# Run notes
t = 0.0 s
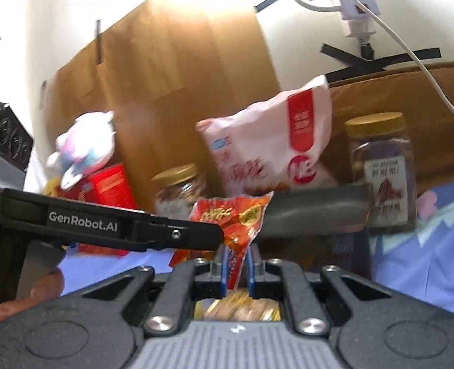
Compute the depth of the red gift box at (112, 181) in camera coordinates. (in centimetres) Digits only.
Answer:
53.0
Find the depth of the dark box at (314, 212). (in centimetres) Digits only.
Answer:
27.4
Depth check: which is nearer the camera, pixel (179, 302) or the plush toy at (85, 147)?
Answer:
pixel (179, 302)
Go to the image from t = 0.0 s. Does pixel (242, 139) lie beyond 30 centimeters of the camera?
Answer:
yep
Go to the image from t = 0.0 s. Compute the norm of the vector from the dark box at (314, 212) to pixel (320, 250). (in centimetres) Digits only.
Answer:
5.9
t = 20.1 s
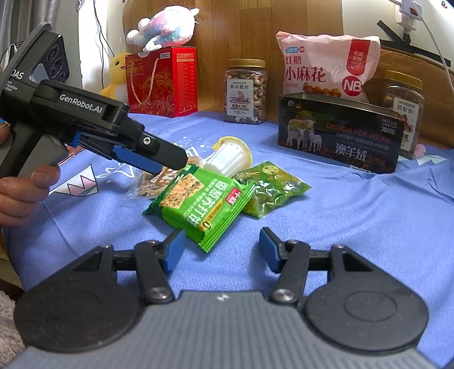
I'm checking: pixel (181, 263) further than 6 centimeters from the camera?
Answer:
yep
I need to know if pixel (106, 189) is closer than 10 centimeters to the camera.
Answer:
nope
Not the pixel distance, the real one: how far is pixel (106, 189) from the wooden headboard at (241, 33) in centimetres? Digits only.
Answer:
48.8
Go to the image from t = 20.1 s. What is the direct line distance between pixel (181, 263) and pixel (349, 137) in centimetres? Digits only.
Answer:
26.6
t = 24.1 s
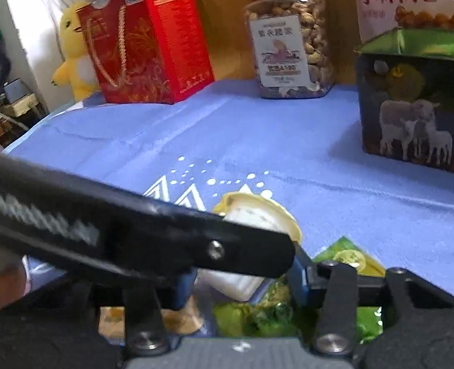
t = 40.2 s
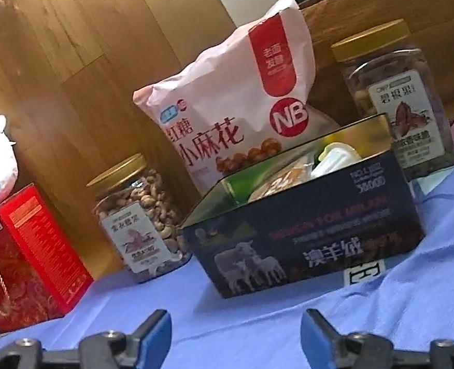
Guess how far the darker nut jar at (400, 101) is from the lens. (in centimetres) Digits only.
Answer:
35.5
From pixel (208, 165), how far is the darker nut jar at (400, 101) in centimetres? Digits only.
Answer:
23.1
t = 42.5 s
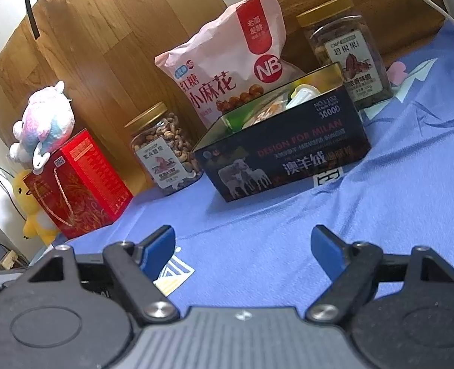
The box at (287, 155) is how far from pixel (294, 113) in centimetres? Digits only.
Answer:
5.1
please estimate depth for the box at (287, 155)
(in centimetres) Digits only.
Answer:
29.9
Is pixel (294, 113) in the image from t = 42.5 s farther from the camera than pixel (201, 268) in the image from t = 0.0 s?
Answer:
yep
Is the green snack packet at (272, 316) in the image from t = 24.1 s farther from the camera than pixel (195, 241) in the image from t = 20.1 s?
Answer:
nope
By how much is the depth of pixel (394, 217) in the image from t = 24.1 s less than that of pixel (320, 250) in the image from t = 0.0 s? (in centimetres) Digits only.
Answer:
6.3
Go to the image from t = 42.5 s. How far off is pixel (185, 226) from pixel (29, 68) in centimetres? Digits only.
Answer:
56.8
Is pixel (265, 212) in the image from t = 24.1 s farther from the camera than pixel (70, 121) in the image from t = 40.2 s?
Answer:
nope
